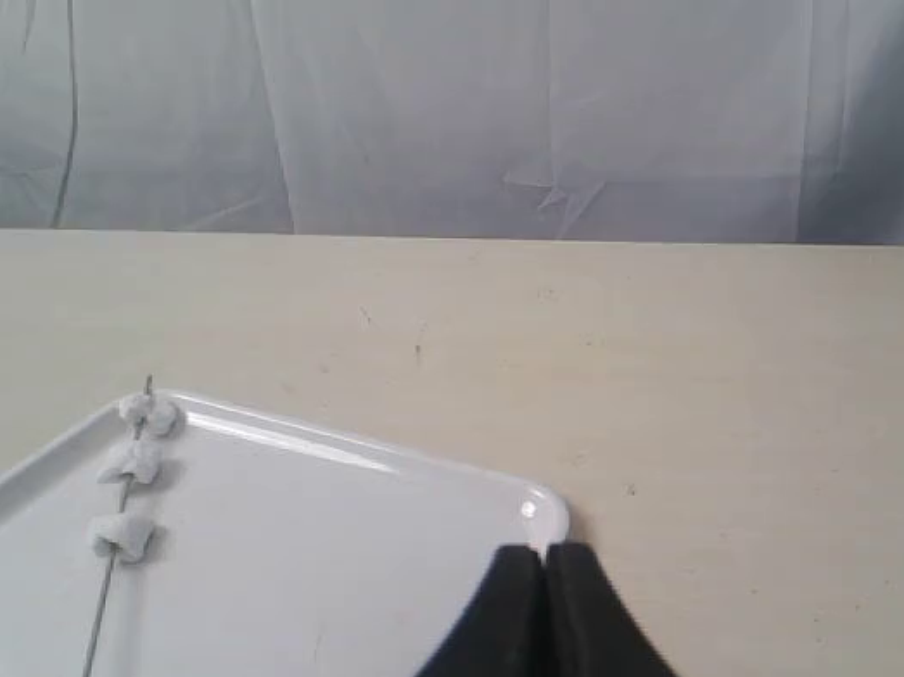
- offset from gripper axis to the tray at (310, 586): left 10 centimeters and down 13 centimeters
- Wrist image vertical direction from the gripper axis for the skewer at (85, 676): down
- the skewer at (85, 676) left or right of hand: left
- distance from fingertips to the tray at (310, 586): 26 centimeters
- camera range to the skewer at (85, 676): 32 centimeters
